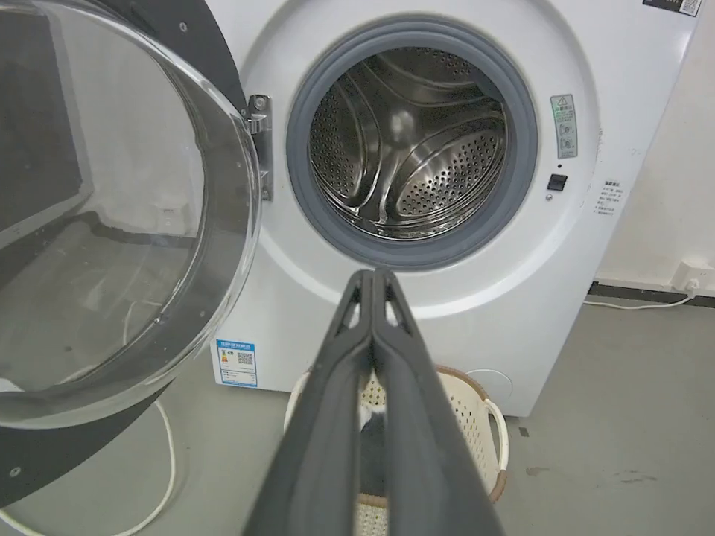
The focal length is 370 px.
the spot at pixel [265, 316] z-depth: 24.5 inches.
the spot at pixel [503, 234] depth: 20.9 inches.
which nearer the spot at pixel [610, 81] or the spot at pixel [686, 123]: The spot at pixel [610, 81].
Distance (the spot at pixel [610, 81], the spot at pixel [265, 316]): 23.2 inches.
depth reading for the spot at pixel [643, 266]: 42.9 inches.
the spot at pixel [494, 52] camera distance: 16.4 inches.
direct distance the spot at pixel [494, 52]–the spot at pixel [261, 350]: 22.8 inches.
